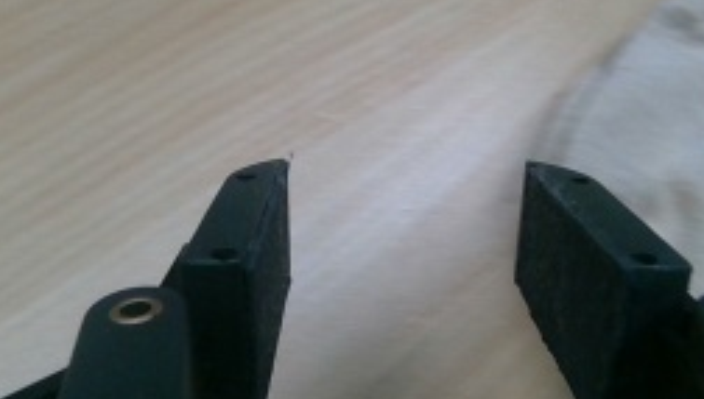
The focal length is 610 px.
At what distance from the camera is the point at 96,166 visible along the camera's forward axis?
0.542 feet

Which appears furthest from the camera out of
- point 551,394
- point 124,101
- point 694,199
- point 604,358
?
point 124,101

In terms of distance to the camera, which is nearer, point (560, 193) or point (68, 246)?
point (560, 193)

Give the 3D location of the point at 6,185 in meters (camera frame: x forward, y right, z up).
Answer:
(0.161, -0.093, 0.004)

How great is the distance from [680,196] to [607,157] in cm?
2.0

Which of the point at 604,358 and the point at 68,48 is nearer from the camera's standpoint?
the point at 604,358

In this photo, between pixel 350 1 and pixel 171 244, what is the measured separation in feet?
0.337

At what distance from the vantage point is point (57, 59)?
0.612 feet

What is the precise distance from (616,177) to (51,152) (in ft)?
0.502

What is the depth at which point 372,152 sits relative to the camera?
168 mm

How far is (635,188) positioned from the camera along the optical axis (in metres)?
0.156

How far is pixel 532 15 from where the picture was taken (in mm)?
198

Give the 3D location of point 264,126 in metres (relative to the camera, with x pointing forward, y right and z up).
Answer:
(0.173, -0.025, 0.021)

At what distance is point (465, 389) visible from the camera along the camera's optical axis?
0.134 meters

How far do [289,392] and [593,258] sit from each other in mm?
78

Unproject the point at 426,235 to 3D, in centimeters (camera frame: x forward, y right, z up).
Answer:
(15.4, 1.9, -0.9)

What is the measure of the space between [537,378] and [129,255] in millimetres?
101

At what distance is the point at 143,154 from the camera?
0.548ft

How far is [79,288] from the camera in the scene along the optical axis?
146mm

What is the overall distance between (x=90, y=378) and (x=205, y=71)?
13.9 centimetres

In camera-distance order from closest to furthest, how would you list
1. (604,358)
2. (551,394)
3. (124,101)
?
(604,358) → (551,394) → (124,101)

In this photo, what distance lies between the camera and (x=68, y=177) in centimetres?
16.3

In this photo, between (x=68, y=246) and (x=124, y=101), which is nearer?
(x=68, y=246)
